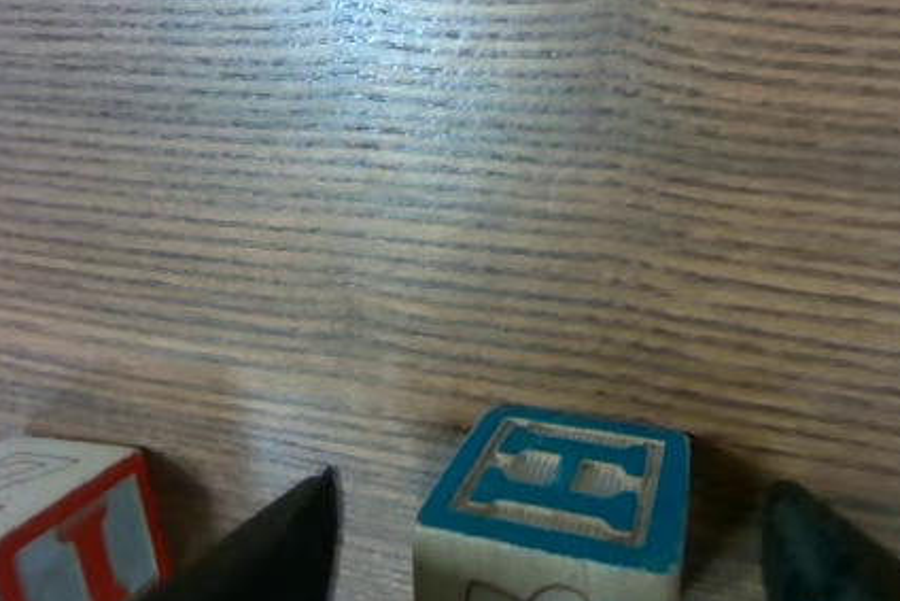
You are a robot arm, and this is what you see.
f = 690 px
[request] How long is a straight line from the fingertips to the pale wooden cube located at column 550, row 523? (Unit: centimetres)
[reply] 1.8
